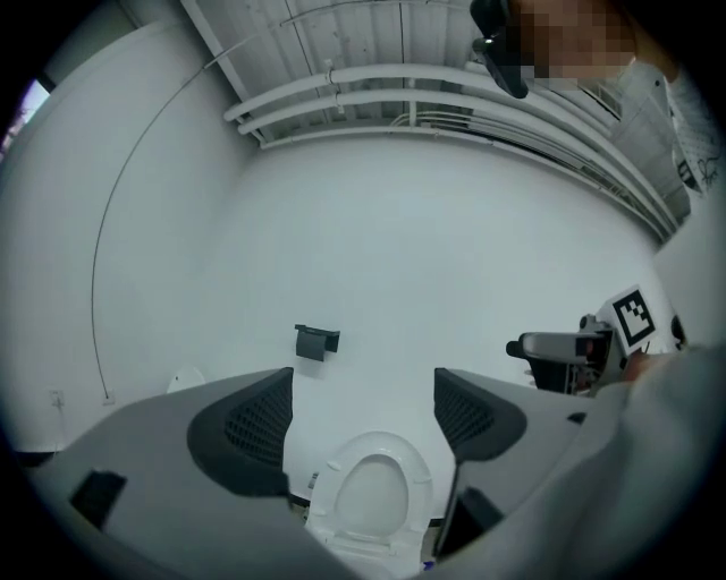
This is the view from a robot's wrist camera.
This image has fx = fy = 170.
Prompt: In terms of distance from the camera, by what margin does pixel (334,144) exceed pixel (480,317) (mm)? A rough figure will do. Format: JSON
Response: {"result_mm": 420}

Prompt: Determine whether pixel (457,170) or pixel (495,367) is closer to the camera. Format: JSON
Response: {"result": "pixel (495,367)"}

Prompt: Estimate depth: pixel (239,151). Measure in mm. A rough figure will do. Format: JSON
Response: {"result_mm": 1077}

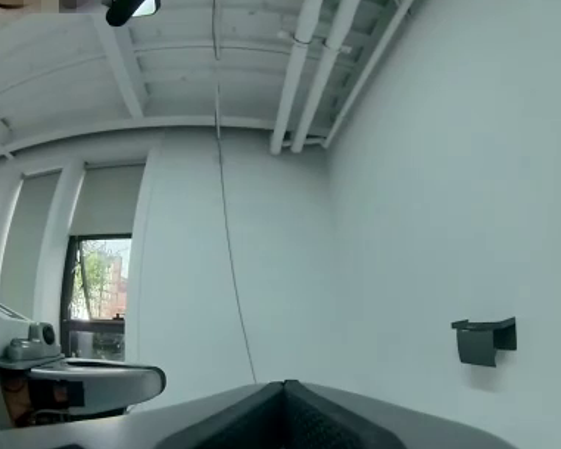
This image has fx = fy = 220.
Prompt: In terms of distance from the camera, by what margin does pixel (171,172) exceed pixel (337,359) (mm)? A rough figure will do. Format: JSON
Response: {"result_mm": 410}

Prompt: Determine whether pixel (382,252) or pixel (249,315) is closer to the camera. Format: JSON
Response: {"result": "pixel (382,252)"}

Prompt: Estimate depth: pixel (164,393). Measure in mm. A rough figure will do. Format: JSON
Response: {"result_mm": 1063}

